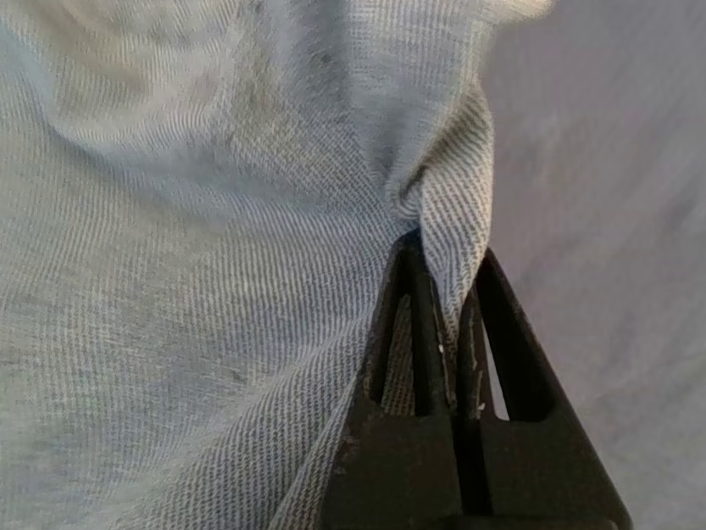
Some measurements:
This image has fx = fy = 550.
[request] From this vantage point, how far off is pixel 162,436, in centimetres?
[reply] around 16.6 centimetres
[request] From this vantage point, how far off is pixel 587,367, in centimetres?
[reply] around 17.5 centimetres
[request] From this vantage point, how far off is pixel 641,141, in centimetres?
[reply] around 18.4 centimetres
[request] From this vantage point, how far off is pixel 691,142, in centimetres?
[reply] around 18.8 centimetres
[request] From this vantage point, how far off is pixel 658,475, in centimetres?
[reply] around 17.0 centimetres
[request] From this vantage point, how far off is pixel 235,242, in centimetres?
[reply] around 17.6 centimetres
